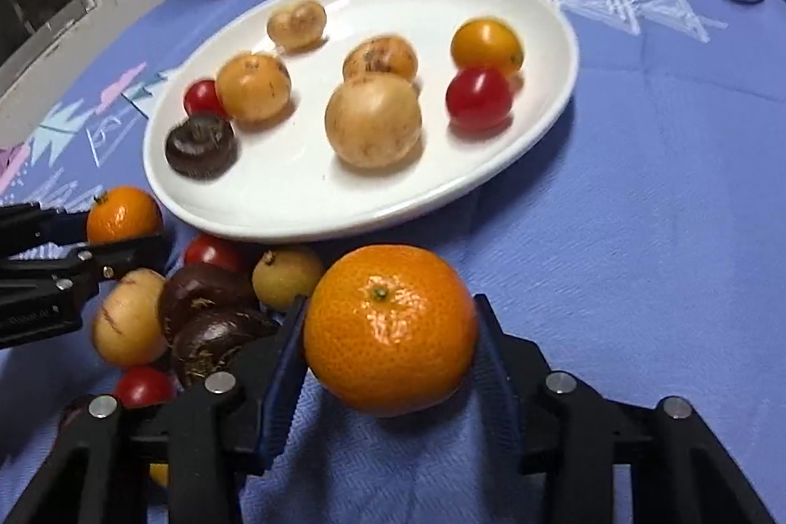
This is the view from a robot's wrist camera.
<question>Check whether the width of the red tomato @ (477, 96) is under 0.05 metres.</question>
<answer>yep</answer>
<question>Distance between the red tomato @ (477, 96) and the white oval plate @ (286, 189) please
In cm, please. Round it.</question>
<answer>The segment joining the red tomato @ (477, 96) and the white oval plate @ (286, 189) has a length of 10 centimetres.</answer>
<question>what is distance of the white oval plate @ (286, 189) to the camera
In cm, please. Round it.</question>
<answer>Measured from the camera, the white oval plate @ (286, 189) is 20 centimetres away.</answer>
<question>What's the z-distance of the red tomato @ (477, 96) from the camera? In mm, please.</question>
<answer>From the viewpoint of this photo, the red tomato @ (477, 96) is 173 millimetres away.</answer>
